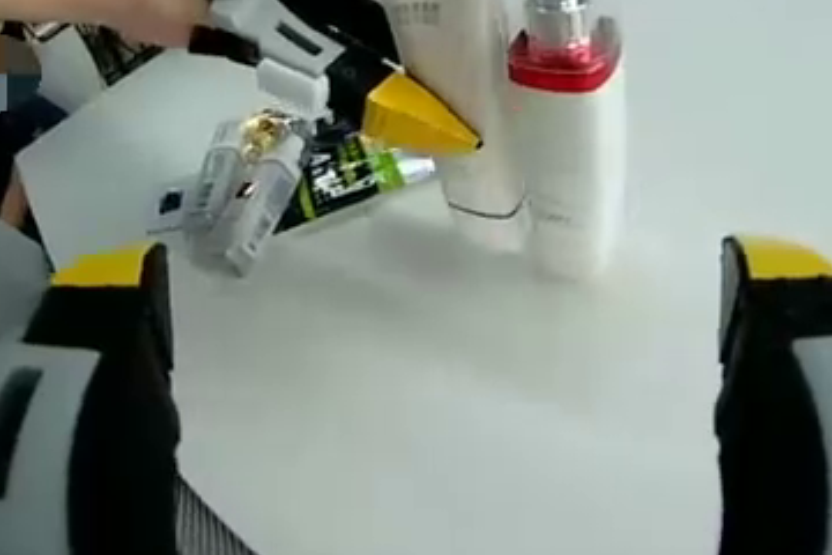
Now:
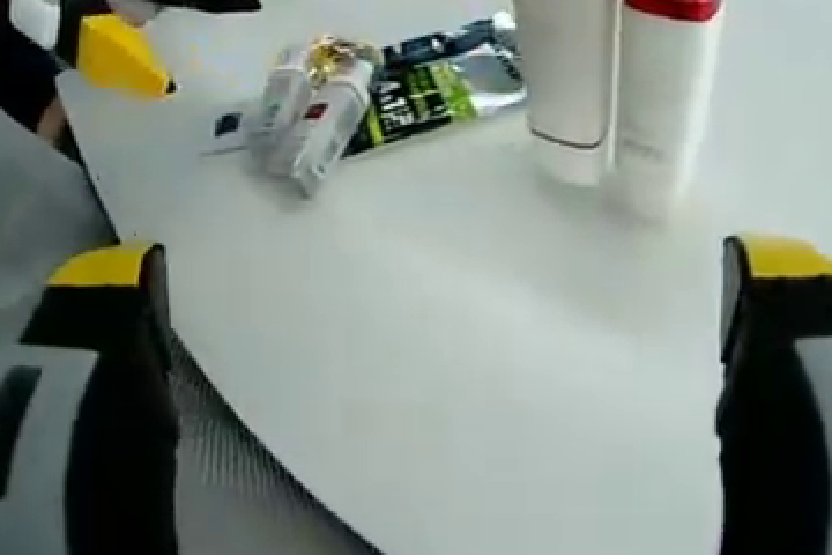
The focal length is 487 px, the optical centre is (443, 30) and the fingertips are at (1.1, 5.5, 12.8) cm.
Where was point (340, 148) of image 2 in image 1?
[271, 224]
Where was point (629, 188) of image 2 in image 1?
[547, 255]
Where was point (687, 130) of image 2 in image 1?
[598, 194]
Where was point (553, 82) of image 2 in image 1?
[456, 157]
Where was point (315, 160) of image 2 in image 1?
[246, 239]
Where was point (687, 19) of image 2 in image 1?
[575, 91]
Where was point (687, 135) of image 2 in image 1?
[599, 198]
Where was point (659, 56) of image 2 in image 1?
[553, 129]
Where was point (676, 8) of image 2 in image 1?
[562, 80]
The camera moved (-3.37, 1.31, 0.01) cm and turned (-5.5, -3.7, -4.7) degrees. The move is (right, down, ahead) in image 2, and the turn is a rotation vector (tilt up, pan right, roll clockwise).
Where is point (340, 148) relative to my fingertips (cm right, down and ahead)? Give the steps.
Same point in image 1: (271, 224)
Lens distortion: too large to triangulate
Estimated depth ≈ 29.7 cm
Right of the camera ≈ -6.5 cm
Down from the camera ≈ 7.4 cm
Offset = (right, down, depth) − fingertips = (-6.5, 7.4, 29.7) − (1.1, 5.5, 12.8) = (-7.6, 1.9, 16.9) cm
Between the fingers? no
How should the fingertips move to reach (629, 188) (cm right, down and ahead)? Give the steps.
Same point in image 1: (547, 255)
Lens distortion: too large to triangulate
Estimated depth ≈ 21.8 cm
Right of the camera ≈ 9.1 cm
Down from the camera ≈ 7.7 cm
Offset = (right, down, depth) − fingertips = (9.1, 7.7, 21.8) − (1.1, 5.5, 12.8) = (8.0, 2.2, 9.0) cm
Between the fingers? no
